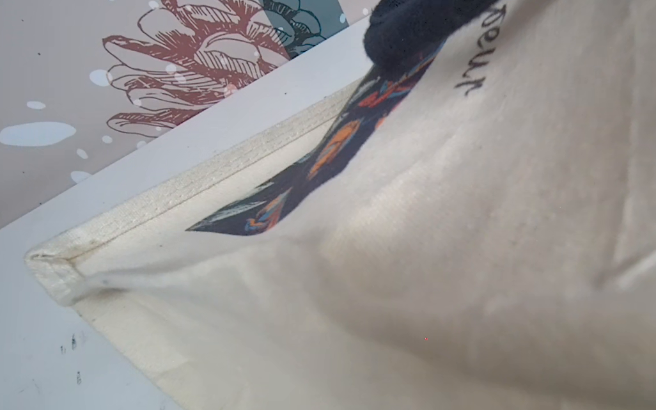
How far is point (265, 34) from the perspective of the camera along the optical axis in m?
0.584

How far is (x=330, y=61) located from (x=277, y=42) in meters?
0.099

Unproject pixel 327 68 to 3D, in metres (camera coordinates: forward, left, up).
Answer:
(0.519, -0.005, 0.145)

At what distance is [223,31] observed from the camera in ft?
1.870

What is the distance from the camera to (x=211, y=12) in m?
0.556

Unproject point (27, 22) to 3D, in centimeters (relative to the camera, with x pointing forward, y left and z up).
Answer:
(51.9, 28.4, 16.5)

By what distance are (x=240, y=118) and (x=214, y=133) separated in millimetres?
32

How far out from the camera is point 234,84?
0.602m

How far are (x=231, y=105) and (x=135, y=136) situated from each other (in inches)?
5.28

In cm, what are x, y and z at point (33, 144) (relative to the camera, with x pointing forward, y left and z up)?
(57.8, 31.5, 5.9)

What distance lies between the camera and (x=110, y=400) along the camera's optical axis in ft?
1.157

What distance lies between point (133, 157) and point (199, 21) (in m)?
0.164

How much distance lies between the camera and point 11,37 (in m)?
0.522

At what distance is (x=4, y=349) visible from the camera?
1.442 ft

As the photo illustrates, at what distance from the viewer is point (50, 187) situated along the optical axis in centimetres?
60.5

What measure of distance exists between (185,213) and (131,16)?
42.1 centimetres

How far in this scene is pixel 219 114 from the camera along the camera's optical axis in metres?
0.545
